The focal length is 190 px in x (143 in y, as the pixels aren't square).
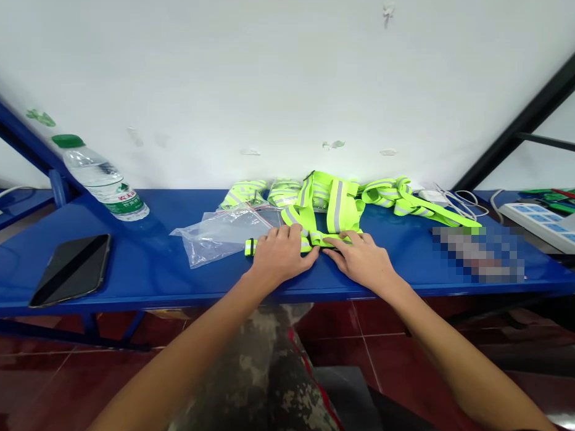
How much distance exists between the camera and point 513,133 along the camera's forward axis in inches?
17.73

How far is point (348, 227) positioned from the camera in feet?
1.335

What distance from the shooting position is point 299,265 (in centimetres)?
31.5

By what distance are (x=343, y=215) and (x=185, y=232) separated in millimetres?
317

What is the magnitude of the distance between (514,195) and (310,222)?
0.744m

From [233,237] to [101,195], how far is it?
10.57 inches

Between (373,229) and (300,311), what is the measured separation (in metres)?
0.356

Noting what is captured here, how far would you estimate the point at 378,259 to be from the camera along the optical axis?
30.7 centimetres

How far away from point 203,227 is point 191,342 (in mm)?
262

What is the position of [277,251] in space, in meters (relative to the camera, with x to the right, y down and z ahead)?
(-0.015, 0.077, 0.313)

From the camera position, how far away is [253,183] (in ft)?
1.712

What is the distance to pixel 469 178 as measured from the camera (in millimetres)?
560

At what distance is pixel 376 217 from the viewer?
546 millimetres

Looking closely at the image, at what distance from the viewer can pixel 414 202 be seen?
47.4cm

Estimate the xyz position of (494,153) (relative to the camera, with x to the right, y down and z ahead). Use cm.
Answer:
(55.3, -22.1, 48.8)

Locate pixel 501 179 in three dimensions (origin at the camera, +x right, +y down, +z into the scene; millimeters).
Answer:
(712, -159, 606)

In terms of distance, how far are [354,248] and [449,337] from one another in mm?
185

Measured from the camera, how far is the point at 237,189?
49.8cm
